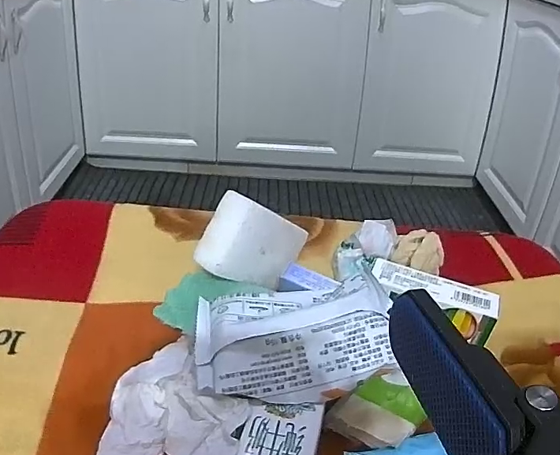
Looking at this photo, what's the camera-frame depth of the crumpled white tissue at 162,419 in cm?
25.0
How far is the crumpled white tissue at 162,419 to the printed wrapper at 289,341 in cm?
8.3
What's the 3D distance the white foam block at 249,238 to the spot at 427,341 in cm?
24.7
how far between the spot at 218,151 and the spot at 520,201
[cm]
97.8
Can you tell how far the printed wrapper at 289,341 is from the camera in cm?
27.3
